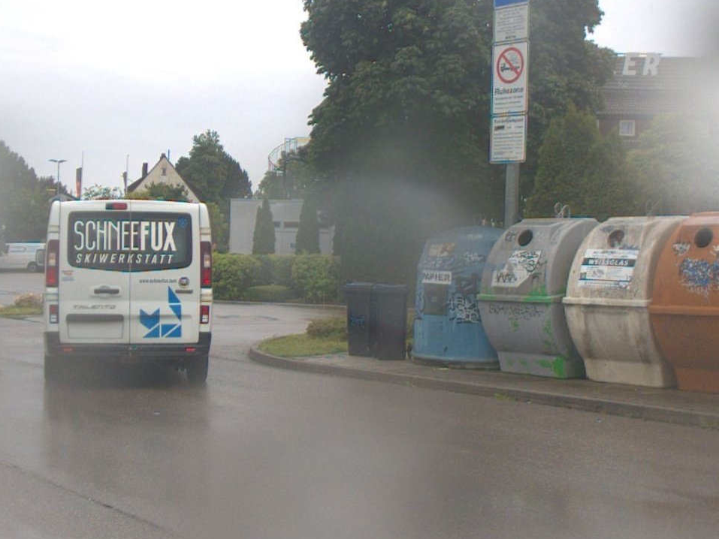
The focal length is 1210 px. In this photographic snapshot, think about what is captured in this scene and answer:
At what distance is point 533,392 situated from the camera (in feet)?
40.6

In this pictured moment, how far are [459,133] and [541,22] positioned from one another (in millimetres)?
2114

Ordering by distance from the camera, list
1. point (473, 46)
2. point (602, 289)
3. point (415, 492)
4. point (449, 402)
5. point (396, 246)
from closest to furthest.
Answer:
point (415, 492) < point (449, 402) < point (602, 289) < point (473, 46) < point (396, 246)

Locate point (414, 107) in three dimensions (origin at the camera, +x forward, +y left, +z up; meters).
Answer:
(17.55, -0.78, 2.22)

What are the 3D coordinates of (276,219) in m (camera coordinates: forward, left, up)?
(60.07, 4.09, 2.34)

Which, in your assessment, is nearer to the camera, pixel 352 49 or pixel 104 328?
pixel 104 328

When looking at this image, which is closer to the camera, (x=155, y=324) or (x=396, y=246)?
(x=155, y=324)

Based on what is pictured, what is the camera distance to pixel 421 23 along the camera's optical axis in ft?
58.4

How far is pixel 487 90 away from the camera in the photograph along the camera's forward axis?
62.4ft

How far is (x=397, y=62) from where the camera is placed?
1823cm

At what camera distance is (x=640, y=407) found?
37.2 feet

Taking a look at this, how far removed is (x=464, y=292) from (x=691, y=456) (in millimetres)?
5496

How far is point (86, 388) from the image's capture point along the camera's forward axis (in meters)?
12.5

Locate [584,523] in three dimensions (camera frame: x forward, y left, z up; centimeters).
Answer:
(1291, -231, -250)

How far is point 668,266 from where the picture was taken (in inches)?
482

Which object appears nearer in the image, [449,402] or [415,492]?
[415,492]

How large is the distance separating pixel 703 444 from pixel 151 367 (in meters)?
5.72

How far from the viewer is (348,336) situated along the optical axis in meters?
17.9

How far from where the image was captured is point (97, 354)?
497 inches

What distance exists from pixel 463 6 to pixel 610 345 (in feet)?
21.4

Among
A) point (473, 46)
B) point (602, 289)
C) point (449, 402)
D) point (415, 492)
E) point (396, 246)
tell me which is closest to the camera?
point (415, 492)

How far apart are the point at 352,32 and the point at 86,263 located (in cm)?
715

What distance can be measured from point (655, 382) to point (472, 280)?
8.51 feet
